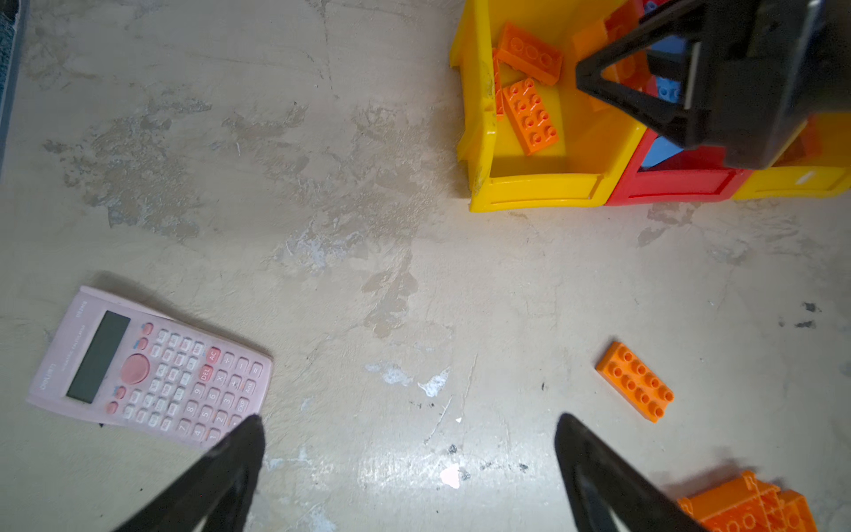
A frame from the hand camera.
Operator: To shift a digital zoom from framing the pink calculator to framing the orange brick near [622, 368], which horizontal direction must the view pan in the image, right or left?
Robot: right
Operator: Does the pink calculator appear somewhere other than left of the photo's centre?
Robot: no
Operator: Pushing the yellow bin near [604, 131] rightward: does that bring it nearer the image centre?
Robot: no
